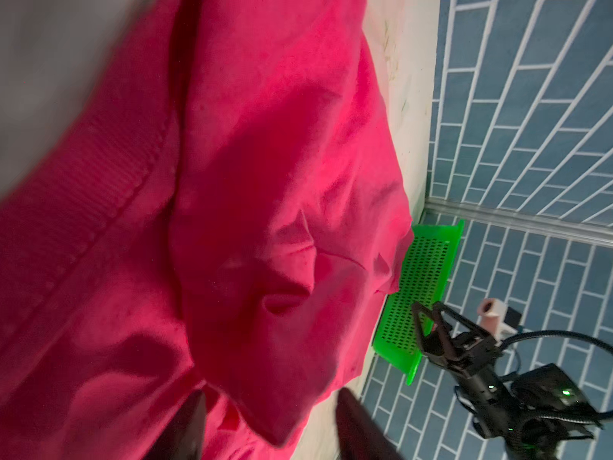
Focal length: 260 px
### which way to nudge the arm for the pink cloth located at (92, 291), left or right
The answer is left.

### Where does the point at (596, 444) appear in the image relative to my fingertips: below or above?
In the image, the point at (596, 444) is below the fingertips.

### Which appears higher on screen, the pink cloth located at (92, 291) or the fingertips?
The pink cloth located at (92, 291) is higher in the photo.

